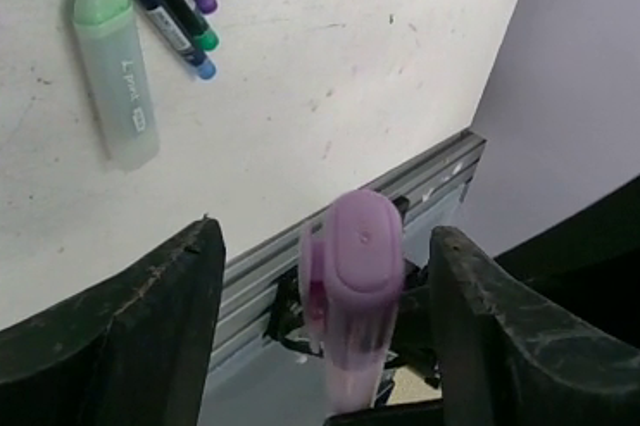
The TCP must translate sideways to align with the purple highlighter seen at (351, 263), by 0.6 cm right.
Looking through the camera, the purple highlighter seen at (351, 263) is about 11.5 cm away.
